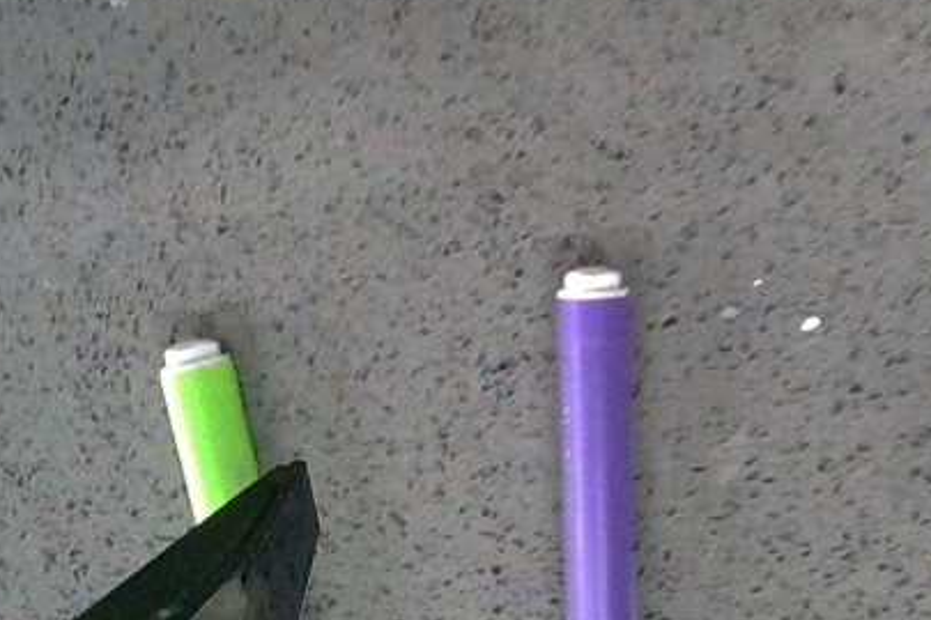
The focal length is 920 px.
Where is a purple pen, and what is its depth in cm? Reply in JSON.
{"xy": [596, 331], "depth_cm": 19.4}
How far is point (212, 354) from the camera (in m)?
0.205
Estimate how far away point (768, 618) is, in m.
0.204
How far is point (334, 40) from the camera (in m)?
0.206
